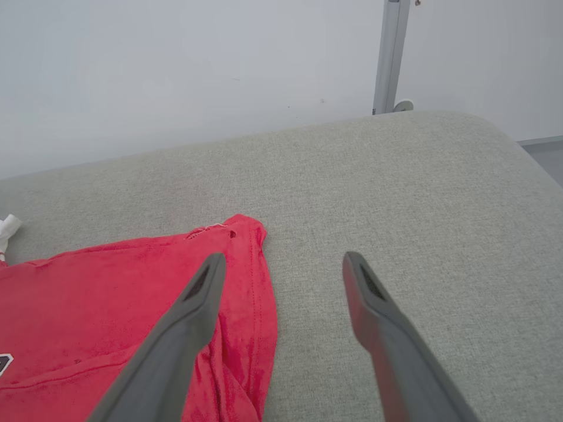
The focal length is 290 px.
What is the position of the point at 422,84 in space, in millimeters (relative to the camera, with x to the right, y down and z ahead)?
(316, -284, 649)

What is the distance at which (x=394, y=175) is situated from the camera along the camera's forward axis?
0.328 meters

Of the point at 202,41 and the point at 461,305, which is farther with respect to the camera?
the point at 202,41

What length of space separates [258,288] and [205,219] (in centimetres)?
10.8

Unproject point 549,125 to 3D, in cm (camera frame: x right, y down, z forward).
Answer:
(73.1, -23.4, 77.4)

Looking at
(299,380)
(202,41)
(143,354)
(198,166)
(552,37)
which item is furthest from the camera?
(552,37)

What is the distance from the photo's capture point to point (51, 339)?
23.0cm

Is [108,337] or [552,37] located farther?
[552,37]

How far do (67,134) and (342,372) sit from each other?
634mm

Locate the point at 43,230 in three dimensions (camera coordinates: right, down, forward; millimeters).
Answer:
(-276, 22, 324)

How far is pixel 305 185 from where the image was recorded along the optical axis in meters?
0.327

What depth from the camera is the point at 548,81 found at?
2.231ft

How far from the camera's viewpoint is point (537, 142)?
81.9 cm

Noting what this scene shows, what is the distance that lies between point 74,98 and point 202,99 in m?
0.226

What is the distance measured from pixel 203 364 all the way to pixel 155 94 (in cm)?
48.9

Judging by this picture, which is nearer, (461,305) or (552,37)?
(461,305)

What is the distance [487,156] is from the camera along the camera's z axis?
346 mm

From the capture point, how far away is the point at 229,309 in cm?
22.0

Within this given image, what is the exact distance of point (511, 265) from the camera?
241 mm

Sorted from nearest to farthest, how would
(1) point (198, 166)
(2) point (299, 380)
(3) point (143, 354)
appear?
(3) point (143, 354)
(2) point (299, 380)
(1) point (198, 166)

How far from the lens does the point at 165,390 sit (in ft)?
0.196

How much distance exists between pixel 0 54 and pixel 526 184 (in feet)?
2.488

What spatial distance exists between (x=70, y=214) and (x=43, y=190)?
0.101m
